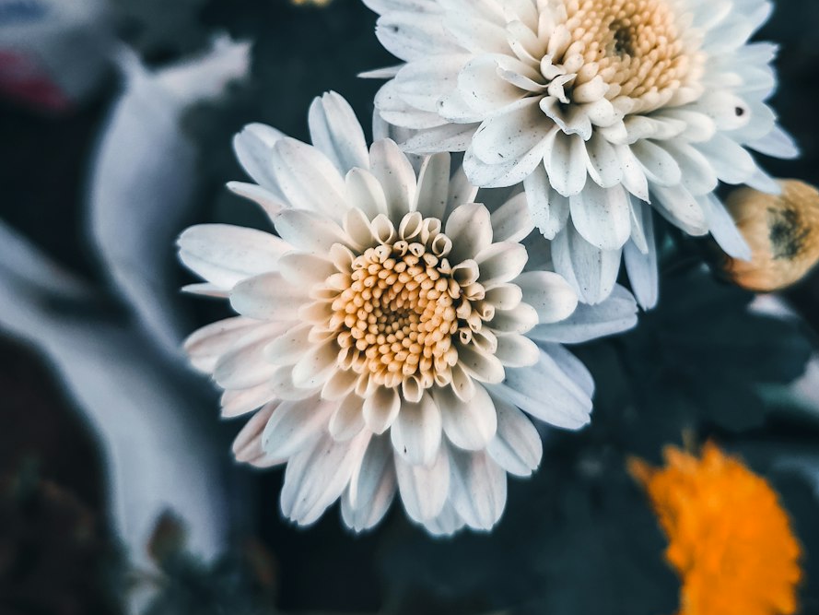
Can you estimate how far the white flower located at <386, 330> is from the small yellow flower located at <725, 548>, in m? Number only.

0.092

What's the range from the camera to the green leaf located at <691, 365>, in m? Number only.

0.221

If I drew a straight line from the green leaf located at <691, 365> to point <383, 230>, how long would it be, in m? Number only.

0.067

which is nearer, the white flower located at <386, 330> or the small yellow flower located at <725, 548>

white flower

Determine whether point <526, 565> or point <425, 391> is closer to the camera.

point <425, 391>

